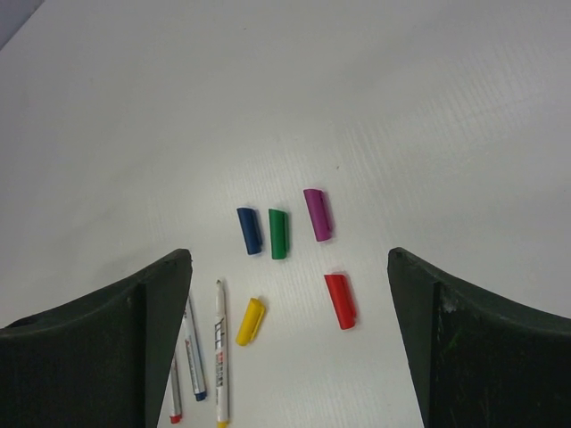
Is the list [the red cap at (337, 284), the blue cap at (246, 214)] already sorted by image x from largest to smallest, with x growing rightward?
Yes.
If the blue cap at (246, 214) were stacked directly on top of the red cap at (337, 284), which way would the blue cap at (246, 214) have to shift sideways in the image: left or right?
Right.
